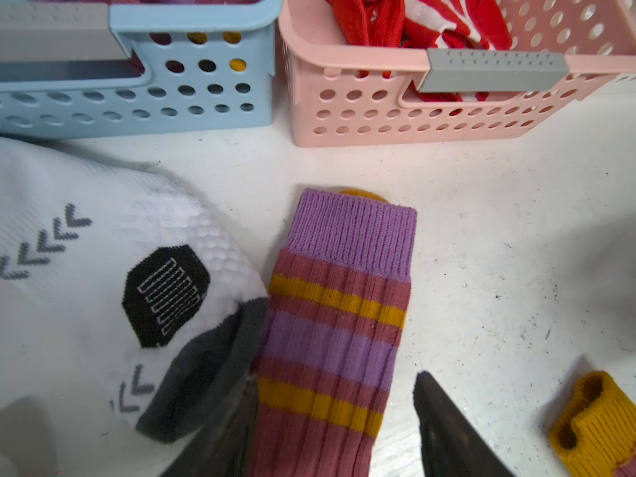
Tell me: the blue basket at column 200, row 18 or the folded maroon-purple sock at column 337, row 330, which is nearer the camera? blue basket
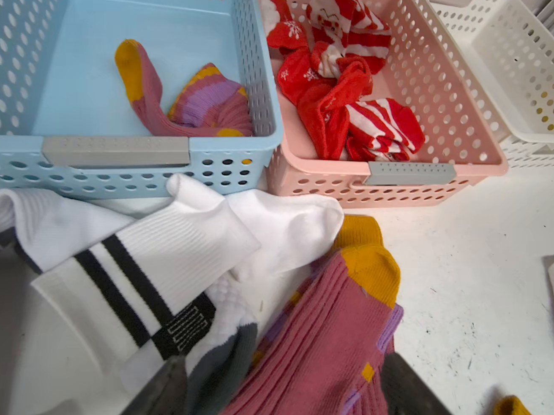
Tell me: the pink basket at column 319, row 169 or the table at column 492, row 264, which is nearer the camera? pink basket
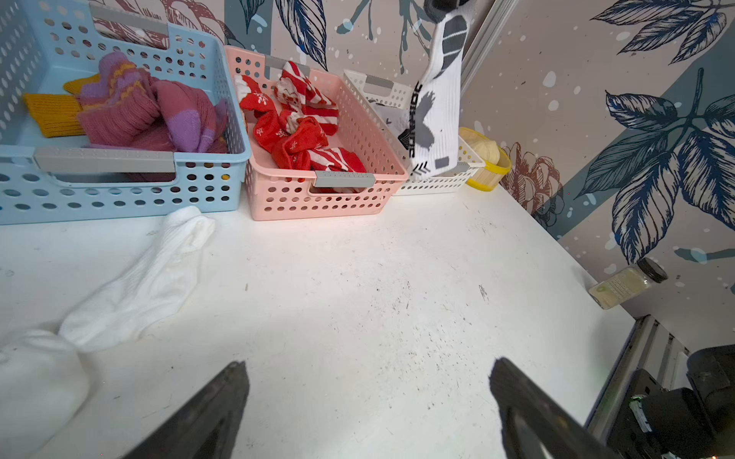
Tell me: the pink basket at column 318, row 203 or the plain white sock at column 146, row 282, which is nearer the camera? plain white sock
